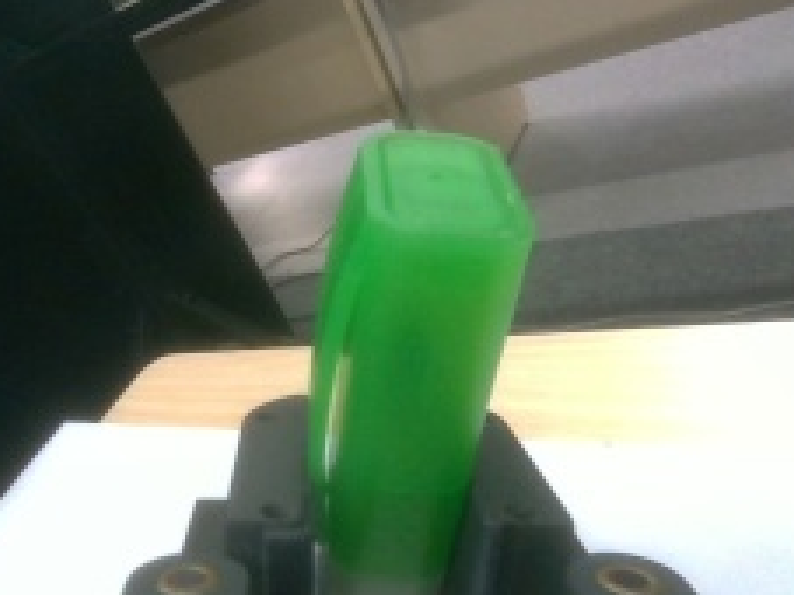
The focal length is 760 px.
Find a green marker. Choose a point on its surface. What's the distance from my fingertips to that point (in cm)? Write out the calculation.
Where the fingertips would meet: pixel (359, 465), depth: about 11.2 cm
Green marker: pixel (431, 239), depth: about 6.8 cm
Forward = object depth - fingertip depth = 6.8 - 11.2 = -4.4 cm
Right of the fingertips: about 0.3 cm
Down from the fingertips: about -2.3 cm
Distance = sqrt(forward^2 + right^2 + down^2) = sqrt((-4.4)^2 + 0.3^2 + (-2.3)^2) = 5.0 cm
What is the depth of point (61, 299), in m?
1.41
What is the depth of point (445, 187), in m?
0.07
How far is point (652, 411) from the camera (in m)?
0.35
